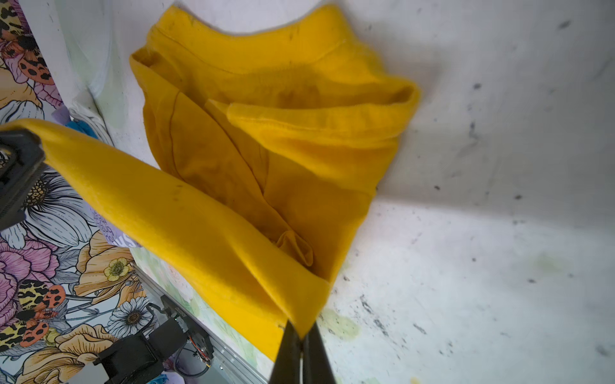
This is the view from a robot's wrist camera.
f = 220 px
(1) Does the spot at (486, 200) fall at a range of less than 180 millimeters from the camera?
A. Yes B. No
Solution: A
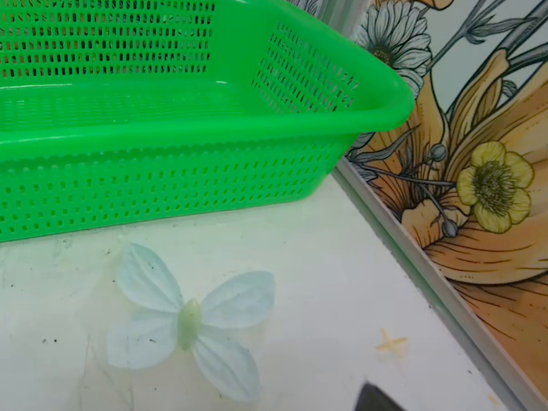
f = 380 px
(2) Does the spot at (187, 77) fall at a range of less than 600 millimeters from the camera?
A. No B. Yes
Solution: B
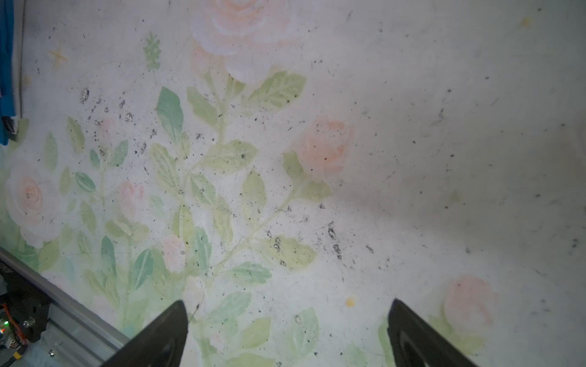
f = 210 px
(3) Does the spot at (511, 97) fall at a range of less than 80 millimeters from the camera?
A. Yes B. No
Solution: B
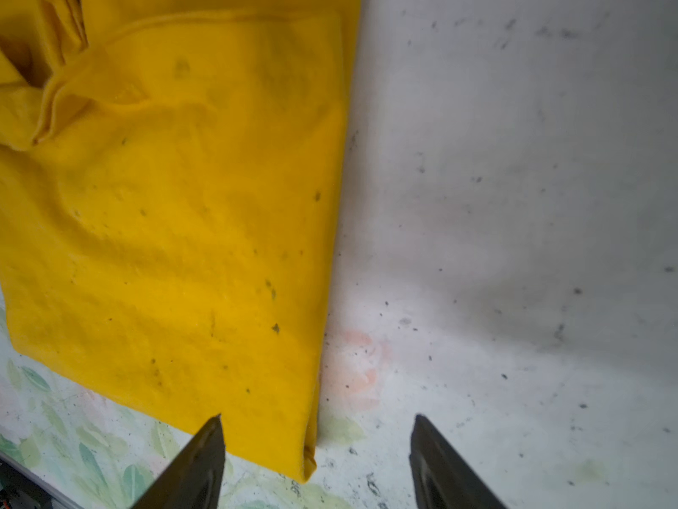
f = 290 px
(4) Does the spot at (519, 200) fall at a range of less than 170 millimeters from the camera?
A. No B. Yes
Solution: B
